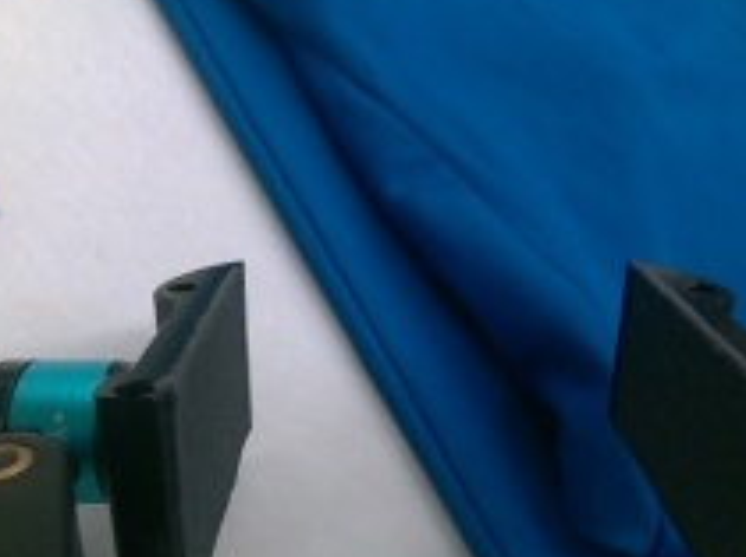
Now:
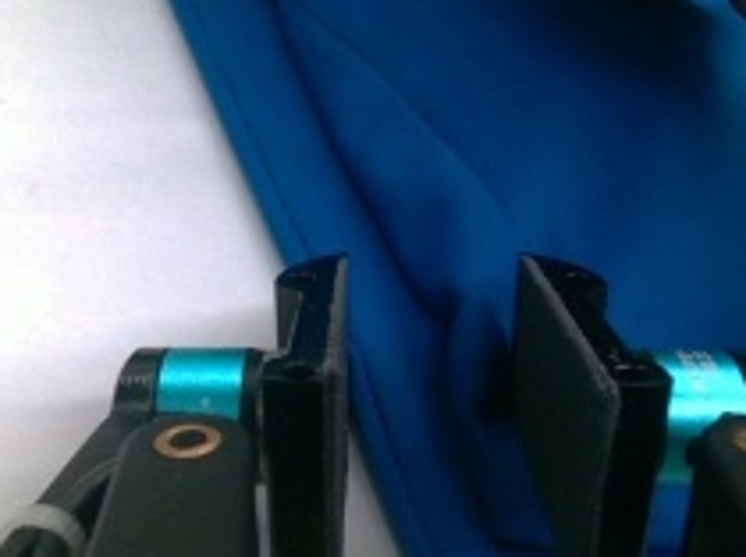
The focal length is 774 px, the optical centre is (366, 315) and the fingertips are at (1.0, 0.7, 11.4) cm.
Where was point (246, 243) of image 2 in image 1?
[301, 297]
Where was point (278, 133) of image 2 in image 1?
[312, 187]
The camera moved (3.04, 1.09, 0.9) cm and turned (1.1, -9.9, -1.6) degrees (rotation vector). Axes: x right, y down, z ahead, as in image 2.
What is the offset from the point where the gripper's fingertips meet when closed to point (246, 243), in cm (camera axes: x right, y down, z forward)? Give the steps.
Same point in image 1: (301, 297)
Lens distortion: small
Without the rotation = (301, 297) rotated by (-1.1, 9.9, 1.6) degrees = (435, 312)
Shift in x = 435 - 246 = 189 px
Pixels from centre = 435 - 366 = 69 px
Depth = (focal length * move right - pixels from centre * move ahead) / shift = (774 * 3.04 - 69 * 0.9) / 189 = (2352.96 - 62.1) / 189 = 2290.86 / 189 = 12.1 cm
Right of the camera = (x - centre x) * depth / focal length = (246 - 366) * 12.1 / 774 = -1.9 cm
Down from the camera = (y - centre y) * depth / focal length = (243 - 315) * 12.1 / 774 = -1.1 cm
From the fingertips = (right, down, depth) - fingertips = (-1.9, -1.1, 12.1) - (1.0, 0.7, 11.4) = (-2.9, -1.8, 0.7) cm
If I closed now, would that point be between the fingertips? maybe
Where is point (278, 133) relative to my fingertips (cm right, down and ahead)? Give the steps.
Same point in image 1: (312, 187)
Lens distortion: small
Without the rotation = (312, 187) rotated by (-1.1, 9.9, 1.6) degrees = (449, 202)
Shift in x = 449 - 278 = 171 px
Pixels from centre = 449 - 366 = 83 px
Depth = (focal length * move right - pixels from centre * move ahead) / shift = (774 * 3.04 - 83 * 0.9) / 171 = (2352.96 - 74.7) / 171 = 2278.26 / 171 = 13.3 cm
Right of the camera = (x - centre x) * depth / focal length = (278 - 366) * 13.3 / 774 = -1.5 cm
Down from the camera = (y - centre y) * depth / focal length = (133 - 315) * 13.3 / 774 = -3.1 cm
From the fingertips = (right, down, depth) - fingertips = (-1.5, -3.1, 13.3) - (1.0, 0.7, 11.4) = (-2.5, -3.8, 1.9) cm
If I closed now, would that point be between the fingertips? no
